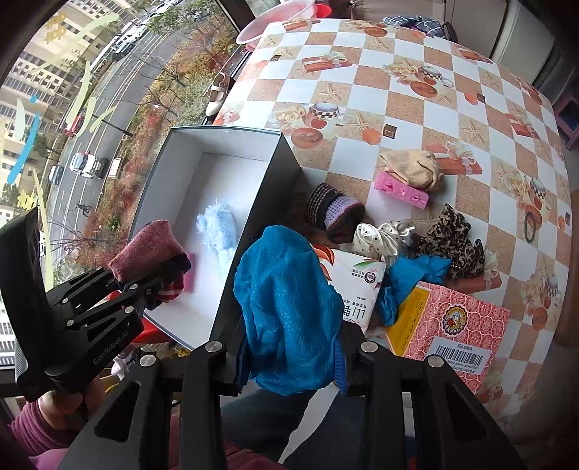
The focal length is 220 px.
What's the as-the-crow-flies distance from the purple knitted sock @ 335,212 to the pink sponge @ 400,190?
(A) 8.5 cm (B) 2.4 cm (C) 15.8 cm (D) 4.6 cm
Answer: A
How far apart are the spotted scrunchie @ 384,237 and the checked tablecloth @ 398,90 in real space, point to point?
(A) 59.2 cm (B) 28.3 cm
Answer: B
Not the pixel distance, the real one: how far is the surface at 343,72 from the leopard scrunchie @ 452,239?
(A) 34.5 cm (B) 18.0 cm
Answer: A
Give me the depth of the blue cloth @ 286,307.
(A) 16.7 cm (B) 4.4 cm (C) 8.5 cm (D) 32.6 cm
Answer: C
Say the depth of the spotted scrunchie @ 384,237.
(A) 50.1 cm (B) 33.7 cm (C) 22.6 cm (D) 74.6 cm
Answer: C
